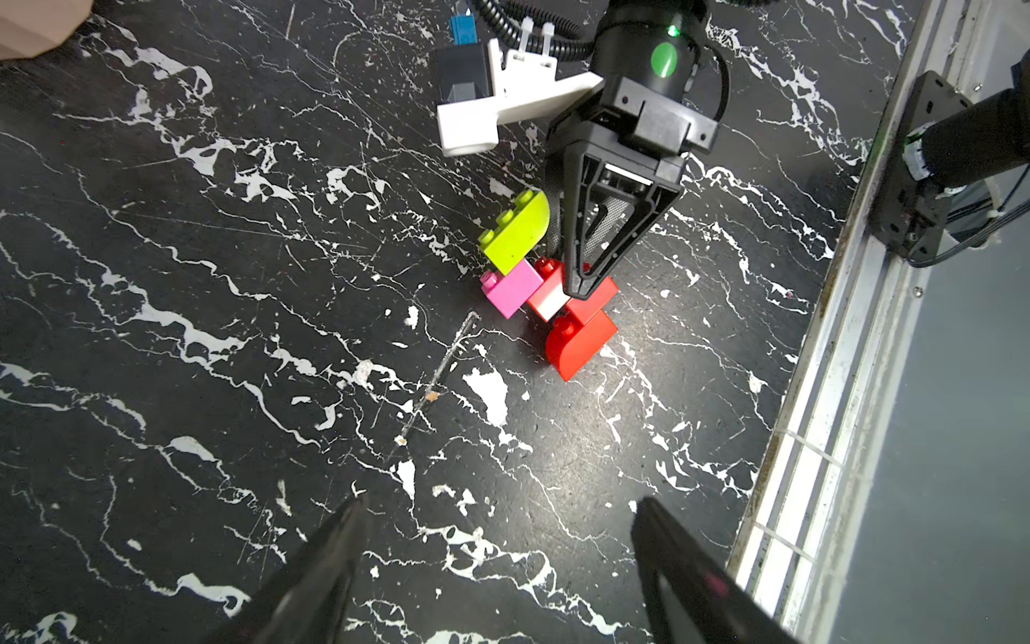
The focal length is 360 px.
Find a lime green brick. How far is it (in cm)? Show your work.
Pixel: (506, 244)
Edge pixels: (490, 259), (546, 199)
Span in pixels = √((546 - 490)² + (259 - 199)²) = 82 px
Actual span ≈ 4.8 cm
Distance = focal length · actual span / span in pixels = 360 · 4.8 / 82 = 21.1 cm
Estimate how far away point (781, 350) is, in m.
0.308
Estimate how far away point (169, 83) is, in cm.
24.1
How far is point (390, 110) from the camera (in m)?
0.269
